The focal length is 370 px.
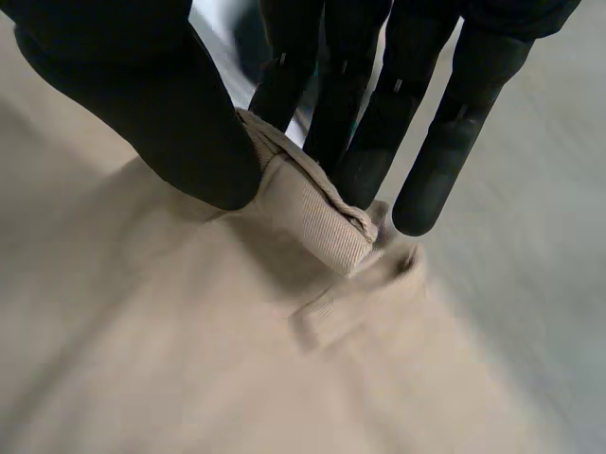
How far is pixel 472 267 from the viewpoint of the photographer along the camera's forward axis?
1.985ft

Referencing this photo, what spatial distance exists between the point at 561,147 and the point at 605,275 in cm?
22.2

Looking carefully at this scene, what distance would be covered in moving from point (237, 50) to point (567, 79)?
58.9cm

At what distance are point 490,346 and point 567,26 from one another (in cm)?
61.8

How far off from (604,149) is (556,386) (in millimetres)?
371

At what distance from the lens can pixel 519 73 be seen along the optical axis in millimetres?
704

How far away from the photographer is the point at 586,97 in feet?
2.053

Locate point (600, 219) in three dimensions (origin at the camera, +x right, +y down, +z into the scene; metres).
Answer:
(0.445, -0.006, 0.546)

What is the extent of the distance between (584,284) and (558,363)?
0.119 meters

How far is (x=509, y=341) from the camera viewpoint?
1.768 feet

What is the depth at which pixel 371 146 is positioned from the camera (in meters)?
0.131

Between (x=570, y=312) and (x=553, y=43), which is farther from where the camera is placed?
(x=553, y=43)

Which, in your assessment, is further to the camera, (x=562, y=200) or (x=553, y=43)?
(x=553, y=43)

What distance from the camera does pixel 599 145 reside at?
0.587m

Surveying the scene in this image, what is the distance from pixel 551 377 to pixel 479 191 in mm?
306

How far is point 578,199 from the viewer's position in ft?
1.873

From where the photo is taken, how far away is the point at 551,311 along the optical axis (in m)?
0.530

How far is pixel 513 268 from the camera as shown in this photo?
575mm

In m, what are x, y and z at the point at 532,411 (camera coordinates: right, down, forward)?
(0.312, 0.252, 0.495)

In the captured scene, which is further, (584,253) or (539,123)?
(539,123)

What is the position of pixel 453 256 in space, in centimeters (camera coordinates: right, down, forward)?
(25.8, 5.5, 62.7)
